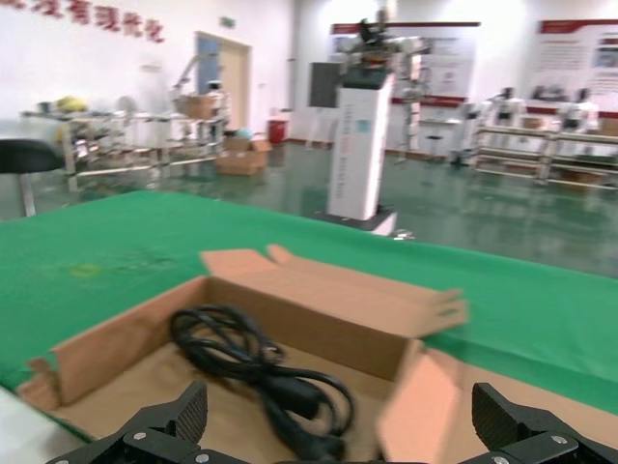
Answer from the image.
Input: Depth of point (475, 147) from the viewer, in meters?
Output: 5.97
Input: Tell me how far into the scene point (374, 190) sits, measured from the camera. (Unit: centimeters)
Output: 261
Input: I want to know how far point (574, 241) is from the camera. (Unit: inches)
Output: 129
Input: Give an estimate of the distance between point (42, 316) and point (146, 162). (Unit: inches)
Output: 186
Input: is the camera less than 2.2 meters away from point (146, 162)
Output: no
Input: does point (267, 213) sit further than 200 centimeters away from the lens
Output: no
